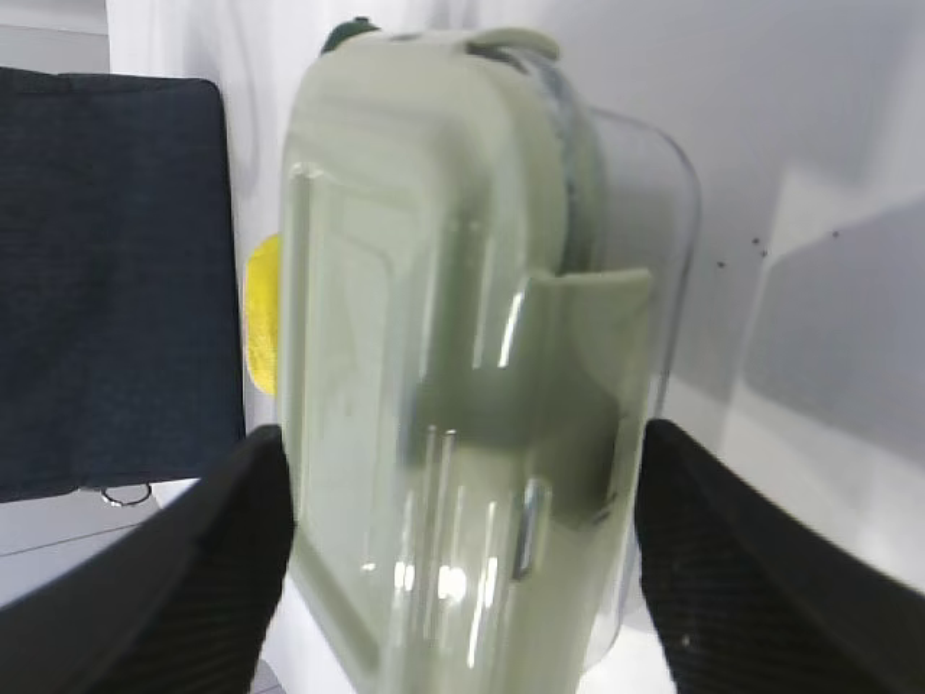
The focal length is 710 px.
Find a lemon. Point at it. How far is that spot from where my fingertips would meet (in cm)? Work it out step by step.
Where the fingertips would meet: pixel (458, 469), depth ≈ 12.1 cm
Lemon: pixel (262, 330), depth ≈ 24.7 cm
Forward = object depth − fingertip depth = 24.7 − 12.1 = 12.6 cm
Right of the fingertips ≈ -7.0 cm
Down from the fingertips ≈ -2.2 cm
Straight-line distance = √(forward² + right² + down²) = √(12.6² + (-7.0)² + (-2.2)²) = 14.6 cm
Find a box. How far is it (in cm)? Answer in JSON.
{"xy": [435, 376], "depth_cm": 9.7}
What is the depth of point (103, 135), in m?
0.374
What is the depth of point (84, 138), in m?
0.370
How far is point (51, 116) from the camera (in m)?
0.366
